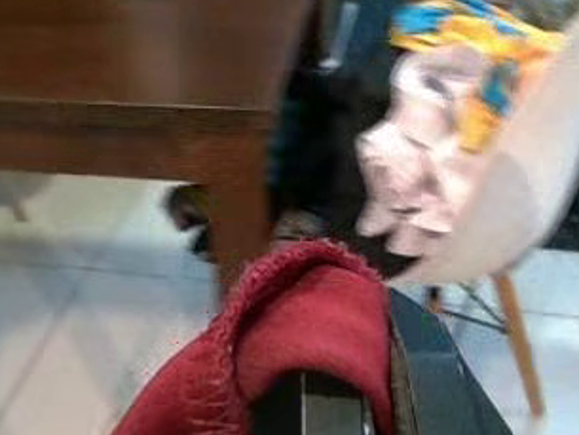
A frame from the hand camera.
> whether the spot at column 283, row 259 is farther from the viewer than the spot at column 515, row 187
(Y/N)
N.
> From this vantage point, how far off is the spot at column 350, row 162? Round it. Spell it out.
Seventy-eight centimetres.
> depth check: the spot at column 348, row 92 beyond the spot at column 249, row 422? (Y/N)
Y.
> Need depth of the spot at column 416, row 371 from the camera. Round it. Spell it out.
Eight centimetres.
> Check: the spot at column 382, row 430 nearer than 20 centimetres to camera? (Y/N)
Y.
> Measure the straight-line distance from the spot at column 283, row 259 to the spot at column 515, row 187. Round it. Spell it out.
Sixty-nine centimetres.
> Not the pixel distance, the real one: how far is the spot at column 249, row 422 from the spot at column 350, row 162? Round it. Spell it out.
Seventy-one centimetres.
